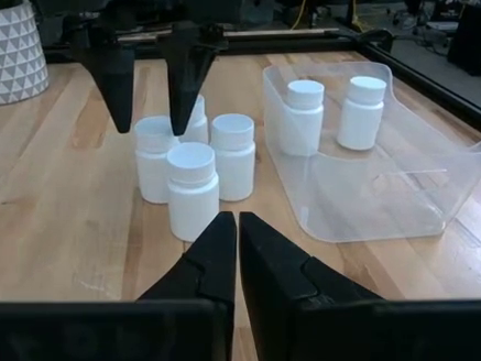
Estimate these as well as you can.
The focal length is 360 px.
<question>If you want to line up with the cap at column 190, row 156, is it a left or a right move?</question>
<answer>Should be left.</answer>
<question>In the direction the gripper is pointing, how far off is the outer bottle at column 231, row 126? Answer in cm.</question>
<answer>19.5cm along the approach axis.</answer>
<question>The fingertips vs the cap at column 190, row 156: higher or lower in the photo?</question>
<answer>The fingertips are lower in the photo.</answer>
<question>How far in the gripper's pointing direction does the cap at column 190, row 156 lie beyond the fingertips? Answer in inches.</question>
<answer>Something like 5.9in.</answer>
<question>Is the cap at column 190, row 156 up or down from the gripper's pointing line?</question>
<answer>You'd move down.</answer>
